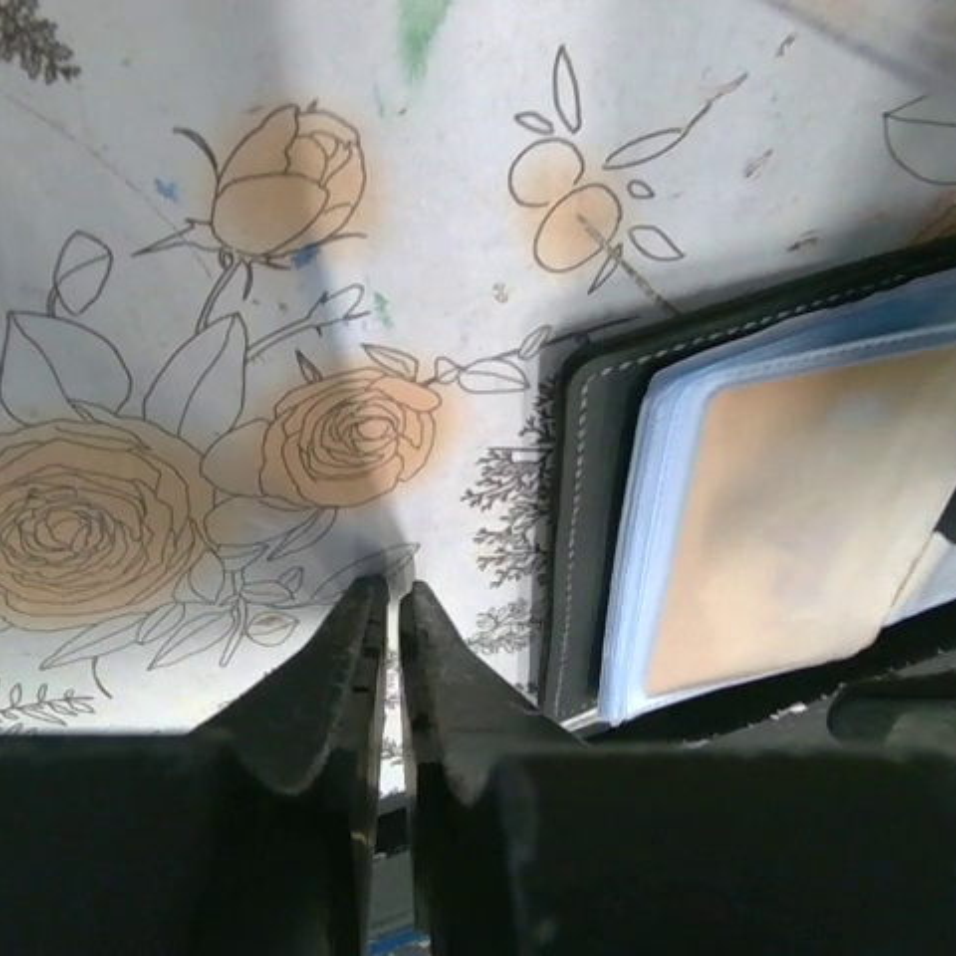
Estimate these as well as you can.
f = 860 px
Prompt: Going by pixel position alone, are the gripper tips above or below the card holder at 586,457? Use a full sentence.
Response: The gripper tips appear below the card holder at 586,457 in the frame.

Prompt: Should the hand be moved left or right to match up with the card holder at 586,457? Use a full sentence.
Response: From the hand's current position, the card holder at 586,457 is to the right.

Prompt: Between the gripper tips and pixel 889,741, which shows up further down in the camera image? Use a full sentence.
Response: In the camera image, pixel 889,741 appears further down.

